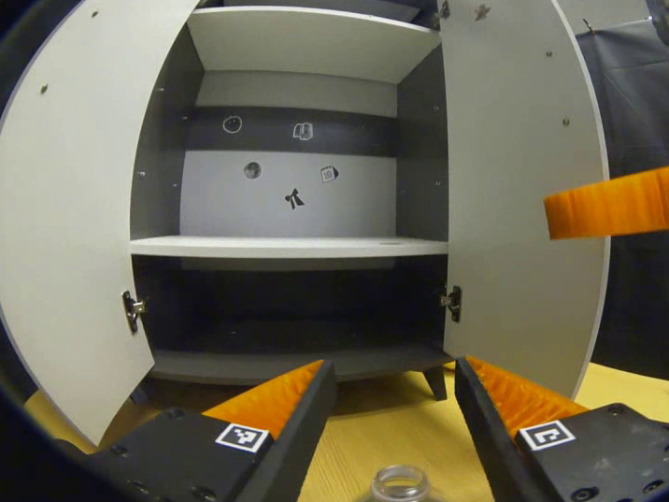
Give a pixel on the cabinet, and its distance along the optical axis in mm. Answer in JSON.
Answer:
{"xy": [297, 354], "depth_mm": 479}

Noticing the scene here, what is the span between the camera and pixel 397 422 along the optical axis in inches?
16.09

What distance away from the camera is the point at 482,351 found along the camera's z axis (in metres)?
0.361

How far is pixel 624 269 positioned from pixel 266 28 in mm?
1251

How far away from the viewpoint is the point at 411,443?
1.148ft

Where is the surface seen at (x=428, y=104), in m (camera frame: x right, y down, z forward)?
(0.172, -0.323, 0.493)

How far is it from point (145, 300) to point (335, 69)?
66.7cm

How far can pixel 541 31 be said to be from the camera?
0.600 ft

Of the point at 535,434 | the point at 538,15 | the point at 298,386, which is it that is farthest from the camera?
the point at 538,15

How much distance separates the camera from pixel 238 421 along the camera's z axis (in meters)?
0.090

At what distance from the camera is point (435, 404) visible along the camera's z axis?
44.8 centimetres

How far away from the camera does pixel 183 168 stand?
595 millimetres

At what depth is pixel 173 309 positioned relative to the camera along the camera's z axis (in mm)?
519

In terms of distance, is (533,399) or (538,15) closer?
(533,399)

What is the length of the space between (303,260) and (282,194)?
16.9 centimetres

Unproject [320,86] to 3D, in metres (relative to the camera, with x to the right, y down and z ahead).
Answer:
(-0.053, -0.442, 0.620)

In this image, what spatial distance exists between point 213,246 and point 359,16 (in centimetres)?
49.5

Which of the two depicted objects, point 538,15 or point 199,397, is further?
point 199,397
